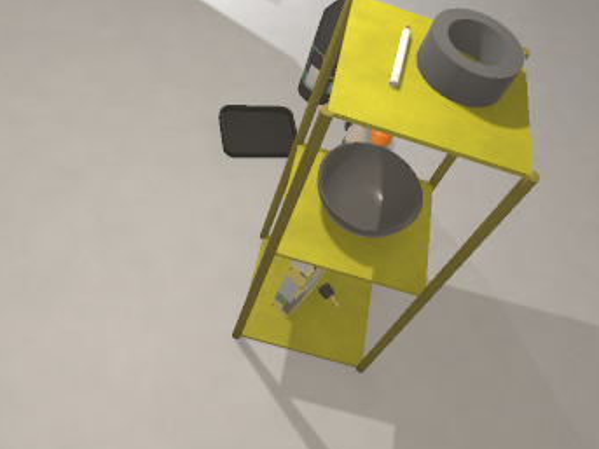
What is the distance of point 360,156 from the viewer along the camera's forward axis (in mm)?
958

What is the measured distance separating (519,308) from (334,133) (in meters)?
0.561

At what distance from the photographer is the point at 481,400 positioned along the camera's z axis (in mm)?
1175

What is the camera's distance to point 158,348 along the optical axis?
1088mm

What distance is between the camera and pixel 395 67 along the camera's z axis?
0.681 m

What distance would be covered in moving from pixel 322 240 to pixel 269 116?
1.922 ft

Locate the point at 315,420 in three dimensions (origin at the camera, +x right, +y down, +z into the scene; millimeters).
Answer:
(28, 328, 1086)

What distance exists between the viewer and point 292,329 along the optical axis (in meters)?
1.154

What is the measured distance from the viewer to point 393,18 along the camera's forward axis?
74.2cm

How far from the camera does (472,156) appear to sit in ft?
2.123

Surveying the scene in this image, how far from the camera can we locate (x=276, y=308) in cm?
116.3

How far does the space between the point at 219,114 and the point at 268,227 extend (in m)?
0.327

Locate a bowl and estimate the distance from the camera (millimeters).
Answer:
(369,189), 971 millimeters

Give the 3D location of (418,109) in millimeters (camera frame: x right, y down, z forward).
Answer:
(130, -127, 666)

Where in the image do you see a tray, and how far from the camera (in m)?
[257,131], 1.384 m
